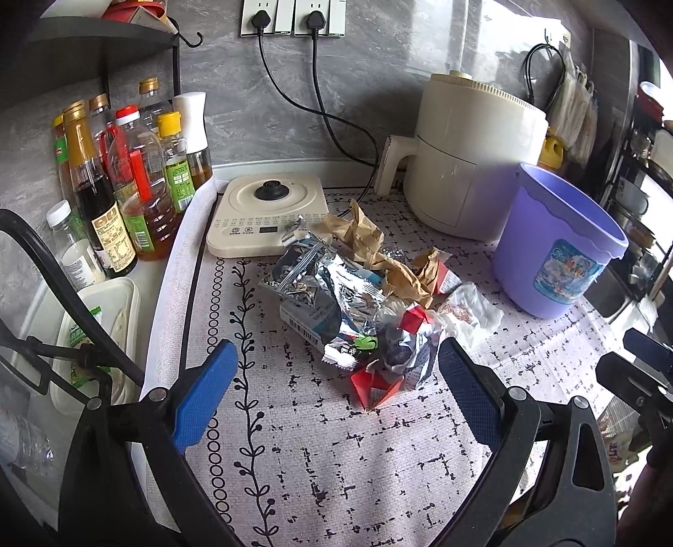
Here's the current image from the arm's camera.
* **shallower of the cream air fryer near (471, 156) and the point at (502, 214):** cream air fryer near (471, 156)
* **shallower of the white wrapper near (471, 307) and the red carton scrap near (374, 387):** red carton scrap
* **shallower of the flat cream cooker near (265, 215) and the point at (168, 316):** point at (168, 316)
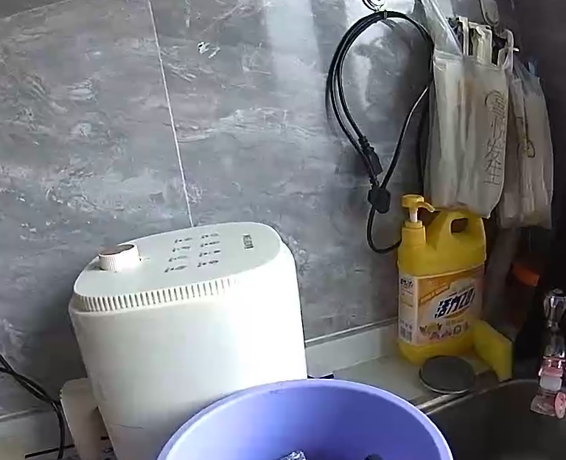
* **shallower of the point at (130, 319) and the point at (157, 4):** point at (130, 319)
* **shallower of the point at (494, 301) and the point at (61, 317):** point at (61, 317)
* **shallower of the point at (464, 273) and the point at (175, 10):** point at (175, 10)
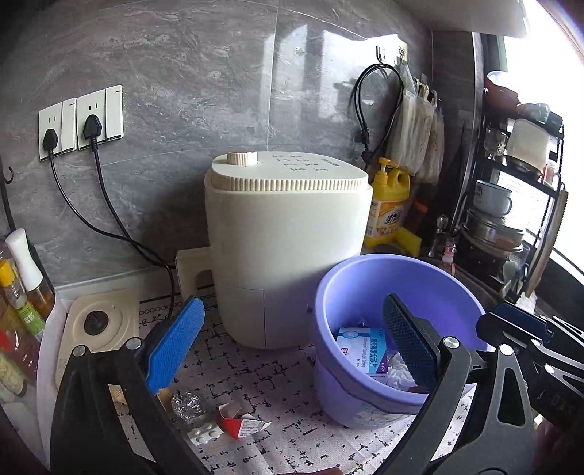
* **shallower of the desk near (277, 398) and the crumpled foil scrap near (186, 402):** crumpled foil scrap
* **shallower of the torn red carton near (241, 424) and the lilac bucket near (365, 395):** lilac bucket
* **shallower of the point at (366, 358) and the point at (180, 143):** point at (366, 358)
